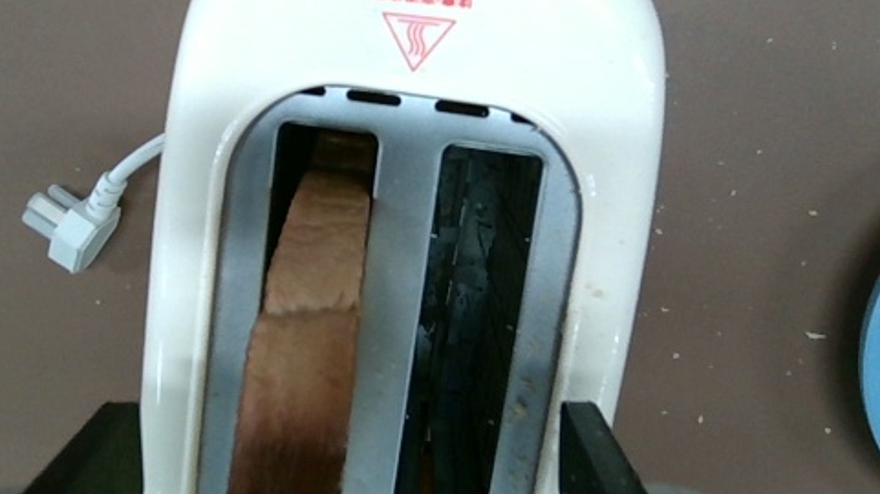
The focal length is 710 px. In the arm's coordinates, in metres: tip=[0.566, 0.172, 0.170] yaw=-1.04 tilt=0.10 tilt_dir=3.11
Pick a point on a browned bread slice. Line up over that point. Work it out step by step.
Browned bread slice: at (302, 405)
Going straight down, the gripper lands at: (352, 416)
Gap right in the picture ≈ -0.003 m
Gap up in the picture ≈ 0.027 m
Picture right, in the arm's axes = (cos(yaw), sin(yaw)) = (cos(-1.04), sin(-1.04)) = (0.506, -0.862)
Picture up, in the arm's axes = (-sin(yaw), cos(yaw)) = (0.862, 0.506)
Move = gap right * picture right + gap up * picture up = -0.003 * (0.506, -0.862) + 0.027 * (0.862, 0.506) = (0.022, 0.016) m
Goal = tip + move = (0.566, 0.172) + (0.022, 0.016) = (0.588, 0.188) m
Distance to move = sqrt(0.022^2 + 0.016^2) = 0.027 m
Lined up to begin with (within 0.02 m)? 0.027 >= 0.02, so no
